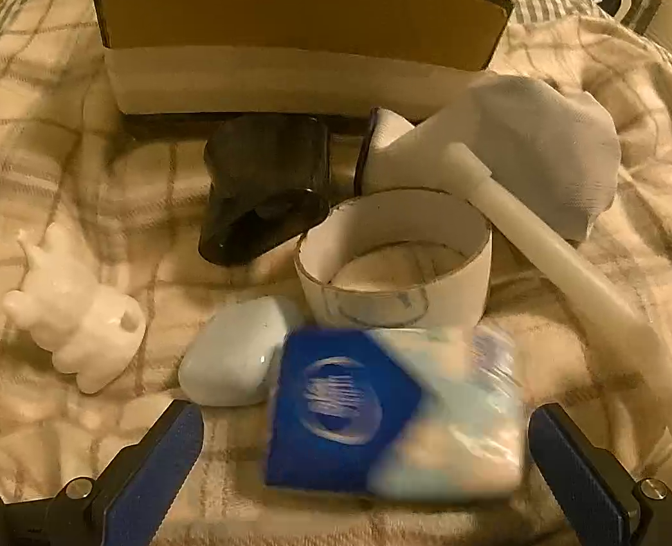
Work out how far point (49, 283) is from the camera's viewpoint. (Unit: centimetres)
13.7 cm

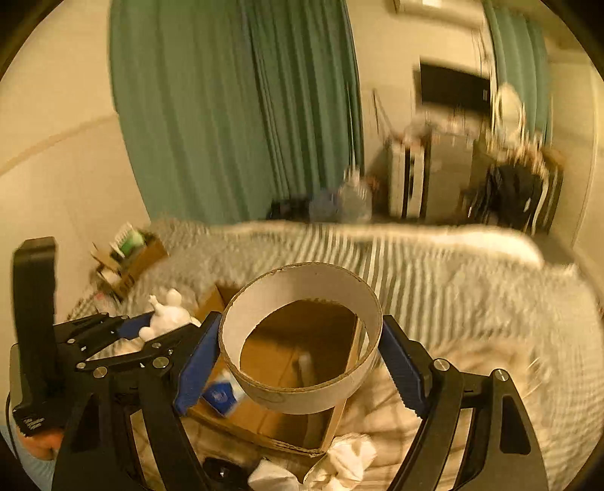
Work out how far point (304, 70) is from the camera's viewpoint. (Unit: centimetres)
167.0 cm

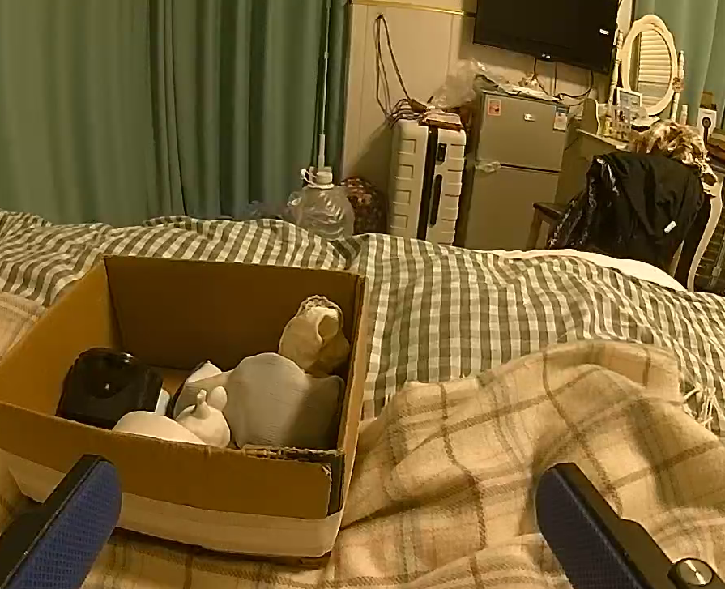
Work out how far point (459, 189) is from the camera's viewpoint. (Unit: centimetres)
200.7 cm

